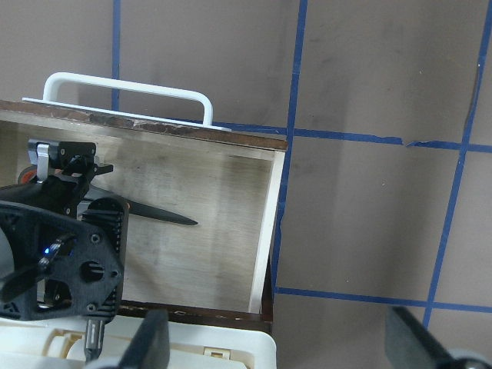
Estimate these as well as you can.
<question>What left/right and up/down correction puts the white bar handle seen at (58, 78) dead ahead of the jaws? (in cm)</question>
<answer>19.5 cm to the left and 14.4 cm up.</answer>
<question>Estimate how much forward motion is left before the fingertips come level with the white bar handle seen at (58, 78). (in cm)</question>
<answer>19.8 cm.</answer>
